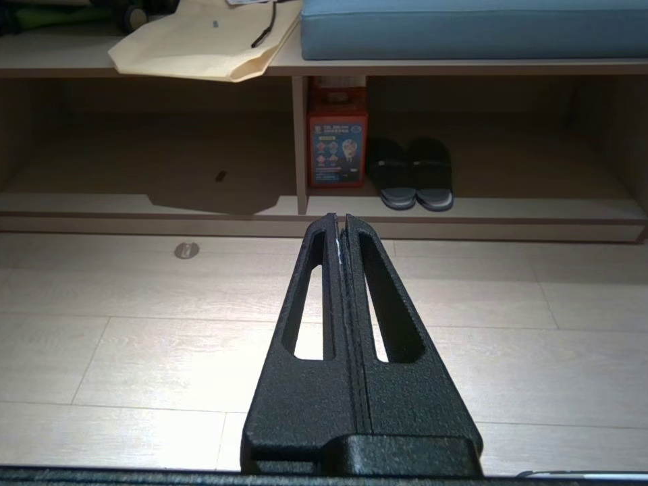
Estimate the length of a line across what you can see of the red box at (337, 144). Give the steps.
Actual span: about 23.0 cm
Opposite edges: (337, 88), (337, 186)
Span in pixels = 186 - 88 = 98 px
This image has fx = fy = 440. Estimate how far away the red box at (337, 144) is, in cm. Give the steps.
Depth = focal length * actual span / span in pixels = 440 * 23.0 / 98 = 103.3 cm
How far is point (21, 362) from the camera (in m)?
0.849
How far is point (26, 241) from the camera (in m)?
1.087
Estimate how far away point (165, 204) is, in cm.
107.3
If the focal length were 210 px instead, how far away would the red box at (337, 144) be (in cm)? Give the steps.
Depth = focal length * actual span / span in pixels = 210 * 23.0 / 98 = 49.3 cm
